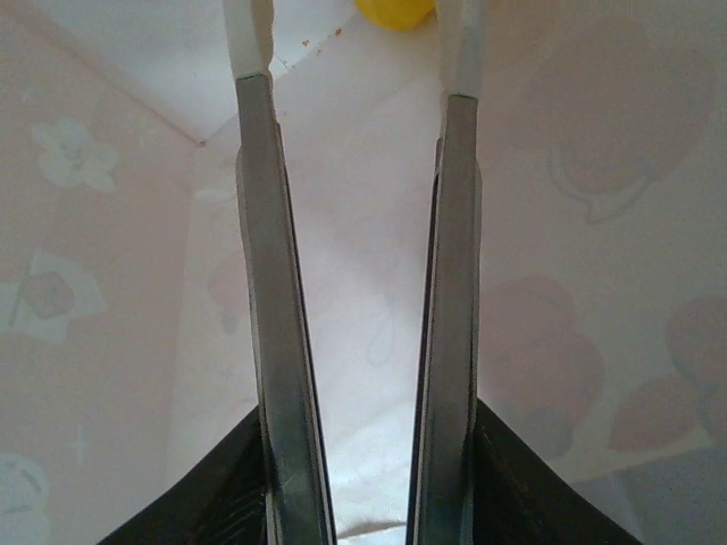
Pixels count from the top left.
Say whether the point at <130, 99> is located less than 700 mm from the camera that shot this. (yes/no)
Yes
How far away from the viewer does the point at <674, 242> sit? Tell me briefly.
Its depth is about 154 mm.
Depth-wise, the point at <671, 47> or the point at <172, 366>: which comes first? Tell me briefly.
That's the point at <671, 47>.
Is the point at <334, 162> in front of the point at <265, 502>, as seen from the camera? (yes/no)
No
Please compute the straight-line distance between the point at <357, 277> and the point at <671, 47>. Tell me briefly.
My estimate is 150 mm.
